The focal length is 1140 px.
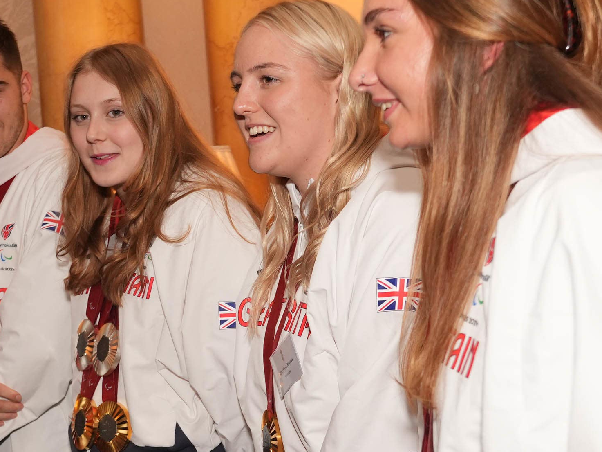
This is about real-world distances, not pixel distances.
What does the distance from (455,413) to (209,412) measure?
1.23m

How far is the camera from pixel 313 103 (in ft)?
7.55

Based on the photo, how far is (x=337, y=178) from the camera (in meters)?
2.17

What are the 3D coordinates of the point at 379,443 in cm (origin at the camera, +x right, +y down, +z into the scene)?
(13, 35, 181)

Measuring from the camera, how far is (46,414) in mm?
2782

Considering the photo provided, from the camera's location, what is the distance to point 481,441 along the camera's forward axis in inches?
49.4

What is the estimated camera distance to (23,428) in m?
2.79

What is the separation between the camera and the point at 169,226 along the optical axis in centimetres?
259

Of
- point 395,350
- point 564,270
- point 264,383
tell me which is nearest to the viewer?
point 564,270

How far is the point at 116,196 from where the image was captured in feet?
9.17

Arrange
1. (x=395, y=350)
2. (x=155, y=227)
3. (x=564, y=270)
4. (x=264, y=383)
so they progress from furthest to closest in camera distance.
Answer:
(x=155, y=227) → (x=264, y=383) → (x=395, y=350) → (x=564, y=270)

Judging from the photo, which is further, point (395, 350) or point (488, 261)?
point (395, 350)

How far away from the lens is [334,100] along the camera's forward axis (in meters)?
2.31

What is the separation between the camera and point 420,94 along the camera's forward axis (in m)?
1.45

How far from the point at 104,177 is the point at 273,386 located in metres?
0.84

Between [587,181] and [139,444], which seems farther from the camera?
[139,444]

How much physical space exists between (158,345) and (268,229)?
14.5 inches

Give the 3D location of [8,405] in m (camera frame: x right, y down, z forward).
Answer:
(-0.70, 0.43, 2.72)

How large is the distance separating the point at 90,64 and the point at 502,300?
1.81 metres

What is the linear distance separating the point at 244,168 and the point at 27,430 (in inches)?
82.0

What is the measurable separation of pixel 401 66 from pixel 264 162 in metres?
0.88

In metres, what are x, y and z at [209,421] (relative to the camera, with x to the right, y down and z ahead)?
(-0.20, 0.43, 2.46)

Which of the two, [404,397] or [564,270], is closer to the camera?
[564,270]
